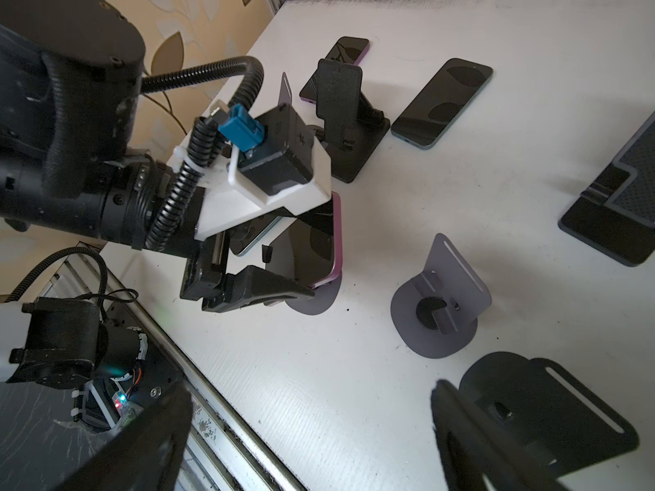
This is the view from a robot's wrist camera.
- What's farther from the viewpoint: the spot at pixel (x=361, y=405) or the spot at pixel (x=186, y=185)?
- The spot at pixel (x=361, y=405)
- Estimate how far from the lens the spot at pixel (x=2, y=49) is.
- Approx. 9.8 centimetres
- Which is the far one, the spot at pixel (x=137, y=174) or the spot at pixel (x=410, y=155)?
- The spot at pixel (x=410, y=155)
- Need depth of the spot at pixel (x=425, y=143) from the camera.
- Approx. 39.3 centimetres
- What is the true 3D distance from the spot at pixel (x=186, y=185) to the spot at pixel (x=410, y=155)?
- Approx. 33.6 centimetres
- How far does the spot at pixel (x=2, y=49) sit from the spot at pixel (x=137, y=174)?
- Approx. 7.6 centimetres
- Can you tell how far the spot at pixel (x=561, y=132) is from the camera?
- Approx. 35.1 centimetres
